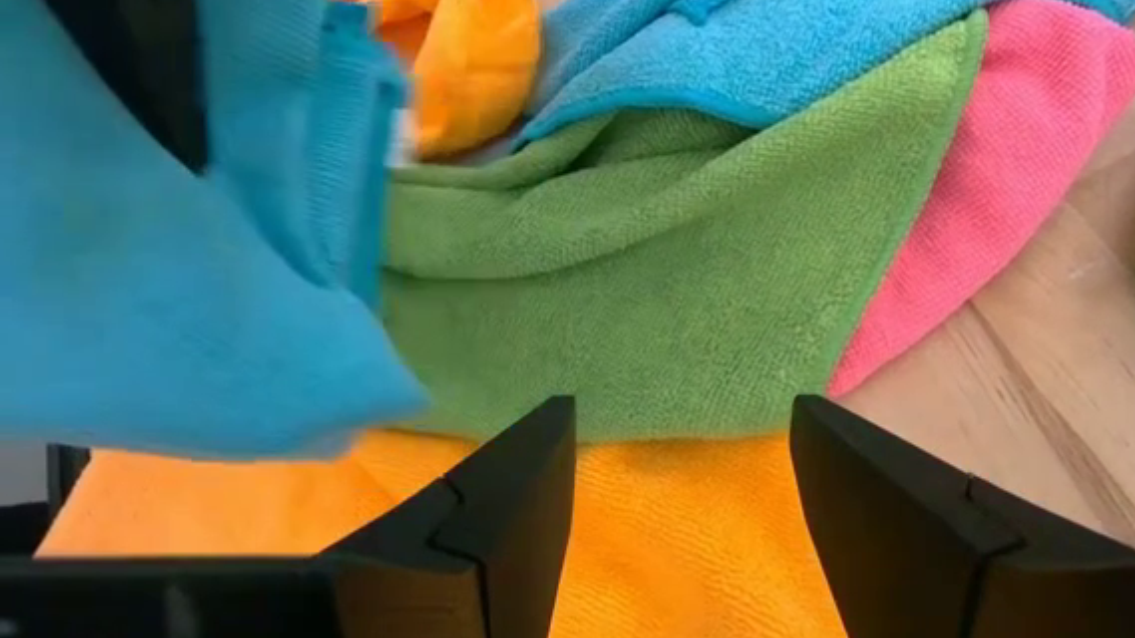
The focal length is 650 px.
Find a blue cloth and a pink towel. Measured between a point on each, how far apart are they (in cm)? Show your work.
Blue cloth: at (725, 32), depth ≈ 20.4 cm
Pink towel: at (1070, 64), depth ≈ 19.1 cm
Offset in the image plane ≈ 10.3 cm
Depth offset = 20.4 − 19.1 = 1.3 cm
Total distance = √(offset in the image plane² + depth offset²) = √(10.3² + 1.3²) = 10.4 cm
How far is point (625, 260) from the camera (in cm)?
21.7
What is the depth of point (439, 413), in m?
0.226
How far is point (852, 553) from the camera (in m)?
0.085
